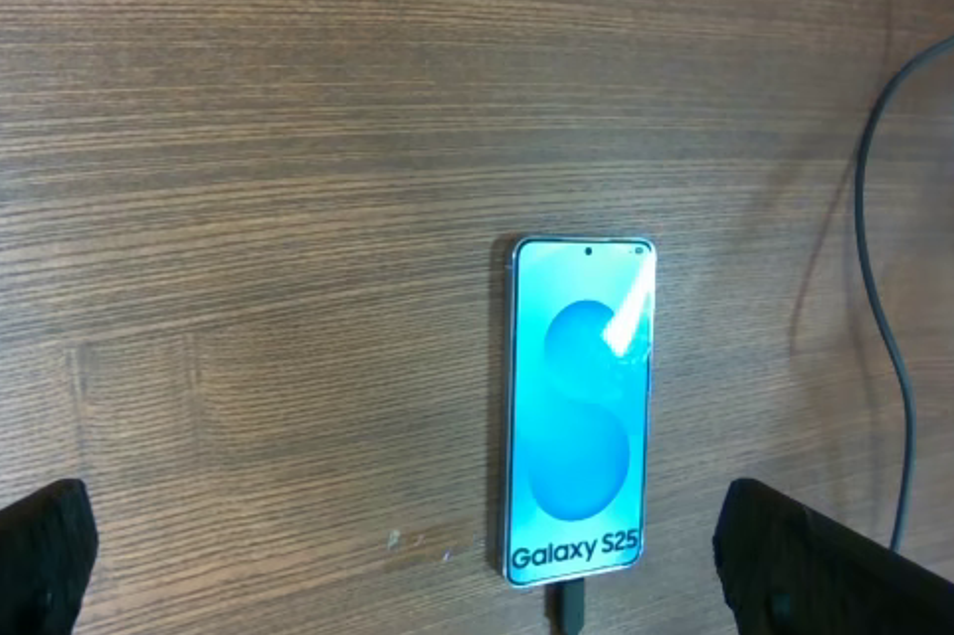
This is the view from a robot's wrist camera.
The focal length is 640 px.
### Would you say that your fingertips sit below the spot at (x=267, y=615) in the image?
no

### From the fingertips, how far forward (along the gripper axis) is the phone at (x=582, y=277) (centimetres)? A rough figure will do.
approximately 17 cm

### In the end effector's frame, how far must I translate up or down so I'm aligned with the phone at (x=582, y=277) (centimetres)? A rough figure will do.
down: 4 cm

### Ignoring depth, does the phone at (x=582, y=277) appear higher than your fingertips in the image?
yes

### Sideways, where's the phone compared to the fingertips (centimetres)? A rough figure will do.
right: 7 cm

